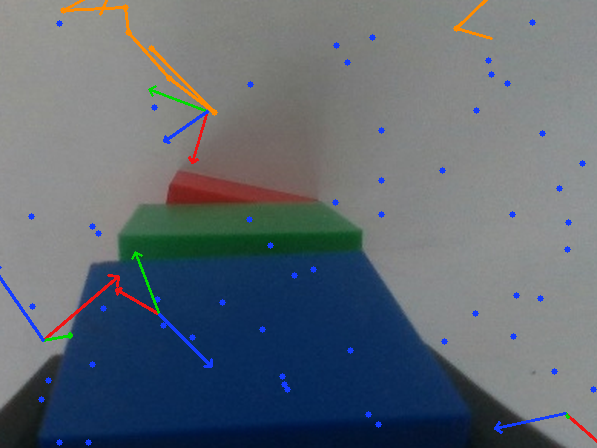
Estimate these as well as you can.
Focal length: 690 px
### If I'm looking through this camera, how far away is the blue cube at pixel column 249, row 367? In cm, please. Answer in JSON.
{"answer_cm": 11.8}

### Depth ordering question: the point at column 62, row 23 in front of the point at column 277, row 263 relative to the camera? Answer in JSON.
{"answer": false}

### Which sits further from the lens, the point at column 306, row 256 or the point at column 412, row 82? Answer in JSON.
{"answer": "point at column 412, row 82"}

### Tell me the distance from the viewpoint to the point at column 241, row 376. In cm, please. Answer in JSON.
{"answer_cm": 11.5}

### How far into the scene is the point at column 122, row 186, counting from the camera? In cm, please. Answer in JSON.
{"answer_cm": 23.0}

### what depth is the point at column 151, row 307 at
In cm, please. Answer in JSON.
{"answer_cm": 13.6}

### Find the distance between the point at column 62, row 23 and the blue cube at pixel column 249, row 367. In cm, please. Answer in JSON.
{"answer_cm": 15.2}

